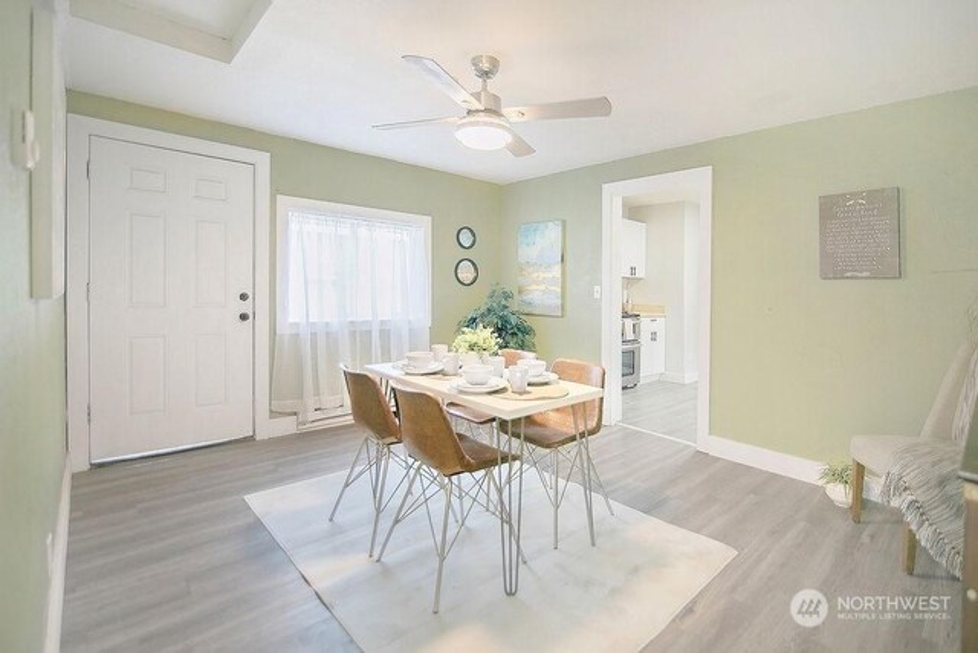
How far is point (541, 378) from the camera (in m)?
2.23
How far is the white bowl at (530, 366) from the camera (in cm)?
229.2
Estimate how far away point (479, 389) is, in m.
2.04
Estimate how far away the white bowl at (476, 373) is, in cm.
205.9
